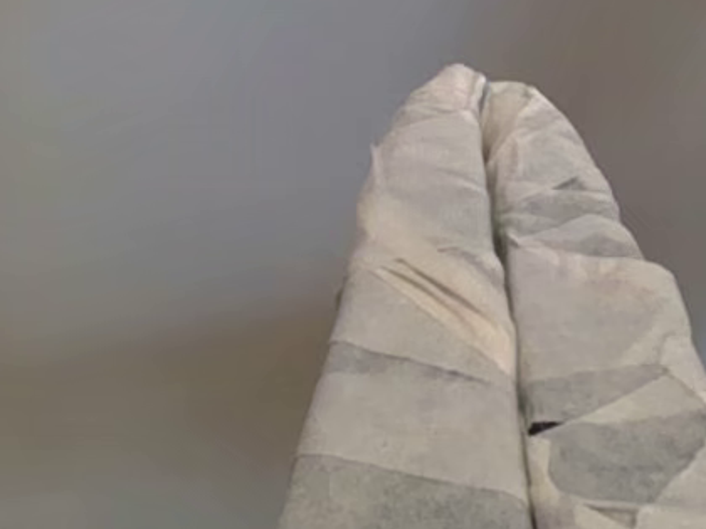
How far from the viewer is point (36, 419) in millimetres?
528

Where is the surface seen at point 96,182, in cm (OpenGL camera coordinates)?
(-10.1, 3.3, -43.3)

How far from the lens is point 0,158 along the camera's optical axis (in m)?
0.411

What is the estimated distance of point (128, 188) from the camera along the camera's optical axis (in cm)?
44.1

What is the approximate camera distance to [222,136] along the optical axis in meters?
0.436

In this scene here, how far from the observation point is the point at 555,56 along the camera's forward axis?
458mm

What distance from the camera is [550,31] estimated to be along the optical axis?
44.8cm

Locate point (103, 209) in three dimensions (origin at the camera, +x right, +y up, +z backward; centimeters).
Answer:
(-10.1, 2.3, -44.5)

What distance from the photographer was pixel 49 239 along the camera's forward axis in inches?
17.65

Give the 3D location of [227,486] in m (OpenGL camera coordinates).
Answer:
(-0.070, -0.121, -0.621)

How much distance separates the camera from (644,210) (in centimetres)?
55.7

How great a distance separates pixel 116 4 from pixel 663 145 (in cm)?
27.6

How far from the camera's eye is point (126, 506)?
0.605m
